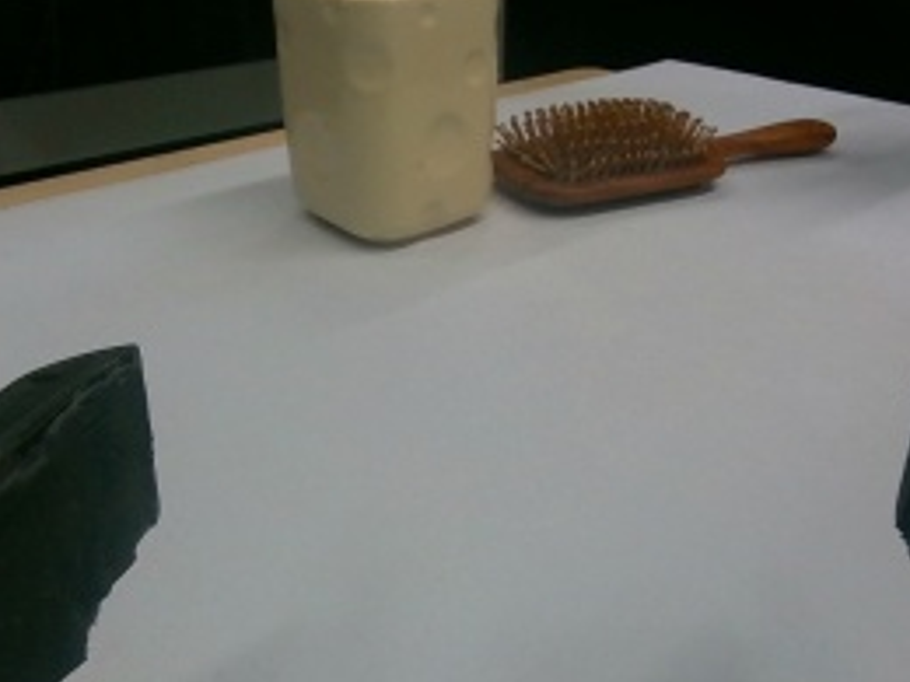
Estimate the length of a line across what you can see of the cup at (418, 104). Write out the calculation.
Real span ≈ 9.7 cm
Edges: (285, 104), (491, 104)
Span in the image = 491 − 285 = 206 px
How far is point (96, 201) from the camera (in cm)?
40.3
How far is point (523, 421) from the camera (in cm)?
24.4
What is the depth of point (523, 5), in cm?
155.8
